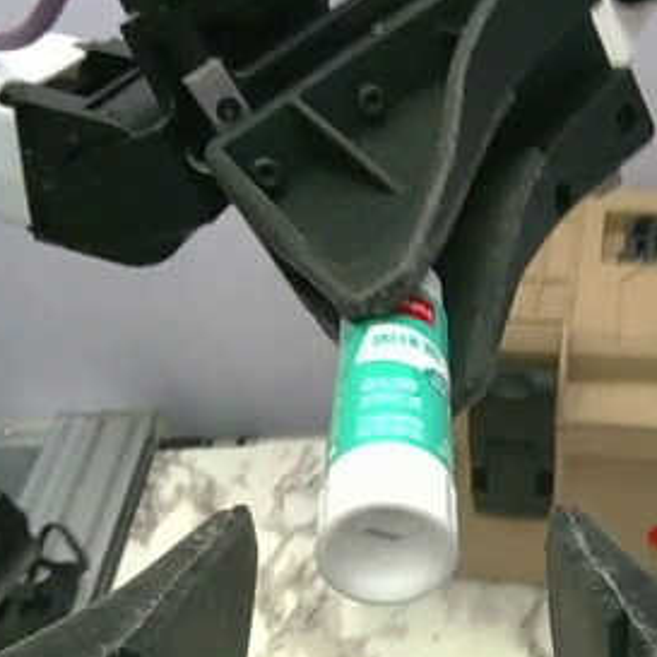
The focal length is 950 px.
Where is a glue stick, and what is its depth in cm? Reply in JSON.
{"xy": [388, 547], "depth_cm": 12.9}
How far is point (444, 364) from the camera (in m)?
0.156
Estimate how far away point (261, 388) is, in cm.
85.2
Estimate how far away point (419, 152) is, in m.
0.195
